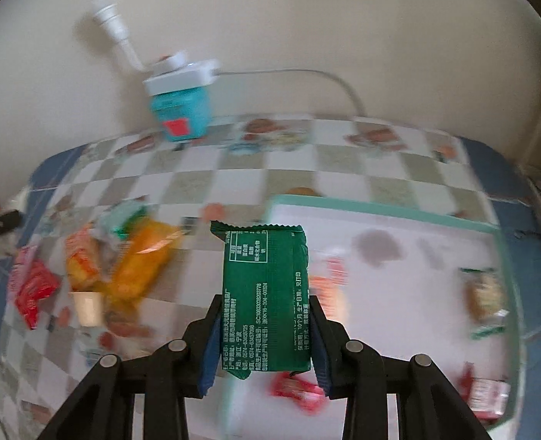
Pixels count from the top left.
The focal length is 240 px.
1. Of the orange packet located at (142, 268) and pixel (413, 348), which has the smaller depth?
Pixel (413, 348)
2. What's the z-distance of the dark green snack packet located at (266, 302) from the camera?
10.0 cm
3. How much distance separates the camera from pixel (279, 231)?
11.6 cm
4. Pixel (181, 390) or pixel (444, 161): which one is farther away from the camera?
Pixel (444, 161)
5. What's the distance from my viewpoint to pixel (209, 39)?
28.5 cm
6. pixel (90, 109) or pixel (416, 90) nearer to camera
Pixel (416, 90)
